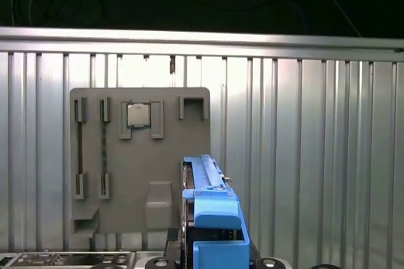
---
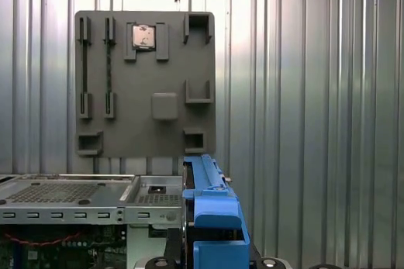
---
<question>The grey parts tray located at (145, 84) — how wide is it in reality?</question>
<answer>199 millimeters</answer>
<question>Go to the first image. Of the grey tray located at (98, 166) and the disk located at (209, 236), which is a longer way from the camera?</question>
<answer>the grey tray</answer>
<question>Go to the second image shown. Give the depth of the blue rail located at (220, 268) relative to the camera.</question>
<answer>113 millimeters</answer>
